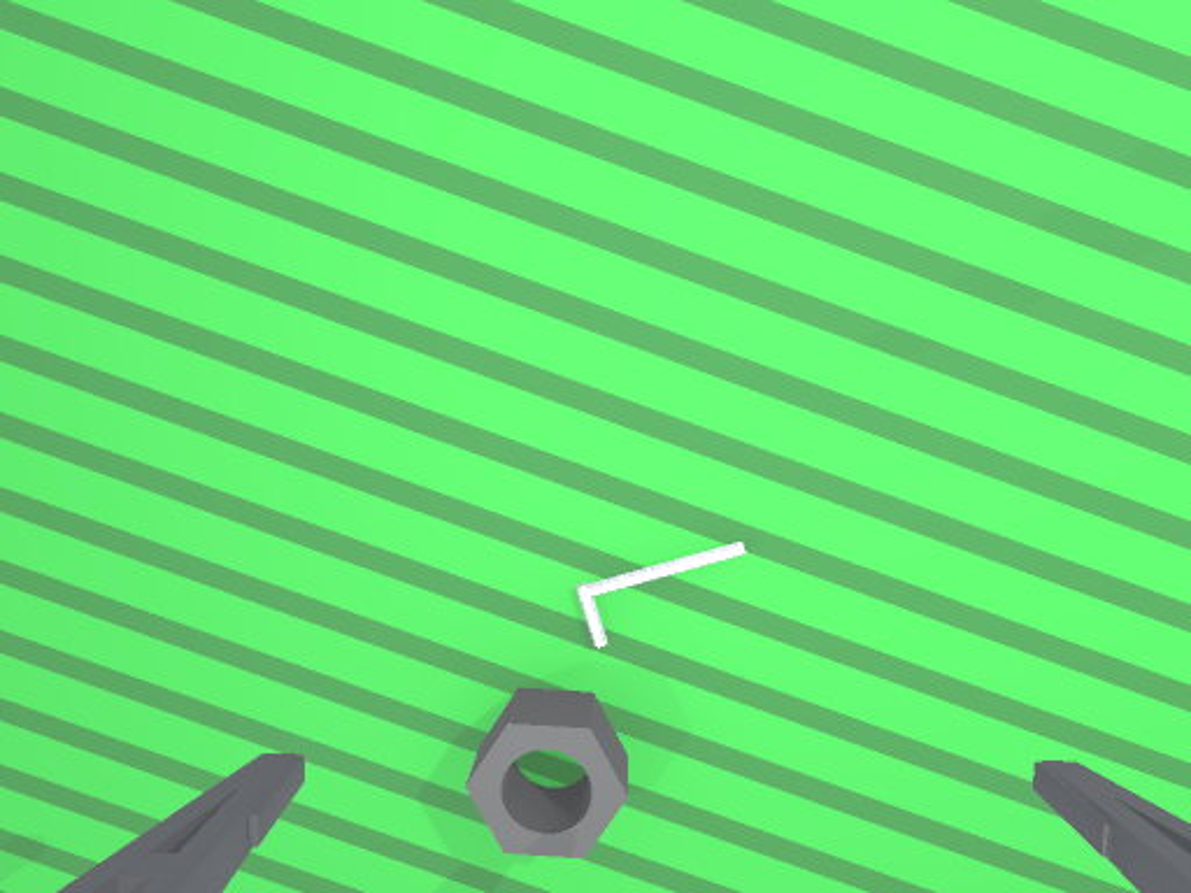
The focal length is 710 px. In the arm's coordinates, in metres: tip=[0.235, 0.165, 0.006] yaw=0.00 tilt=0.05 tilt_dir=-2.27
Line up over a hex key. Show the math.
Hex key: pixel (643, 577)
Spot straight below the gripper: (644, 551)
Error right in the image: about 0.000 m
Error up in the image: about -0.007 m
Image right, in the arm's axes = (cos(yaw), sin(yaw)) = (cos(0.00), sin(0.00)) = (1.000, 0.000)
Image up, in the arm's axes = (-sin(yaw), cos(yaw)) = (0.000, 1.000)
Move = error right * image right + error up * image up = 0.000 * (1.000, 0.000) + (-0.007) * (0.000, 1.000) = (0.000, -0.007) m
Target = tip + move = (0.235, 0.165) + (0.000, -0.007) = (0.235, 0.158) m
Distance to move = sqrt(0.000^2 + (-0.007)^2) = 0.007 m
Lined up before the move (within 0.02 m)? 0.007 < 0.02, so yes
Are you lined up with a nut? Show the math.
Nut: pixel (545, 808)
Spot straight below the gripper: (644, 551)
Error right in the image: about -0.028 m
Error up in the image: about -0.074 m
Image right, in the arm's axes = (cos(yaw), sin(yaw)) = (cos(0.00), sin(0.00)) = (1.000, 0.000)
Image up, in the arm's axes = (-sin(yaw), cos(yaw)) = (0.000, 1.000)
Move = error right * image right + error up * image up = -0.028 * (1.000, 0.000) + (-0.074) * (0.000, 1.000) = (-0.028, -0.074) m
Target = tip + move = (0.235, 0.165) + (-0.028, -0.074) = (0.207, 0.091) m
Distance to move = sqrt((-0.028)^2 + (-0.074)^2) = 0.079 m
Lined up (within 0.02 m)? 0.079 >= 0.02, so no
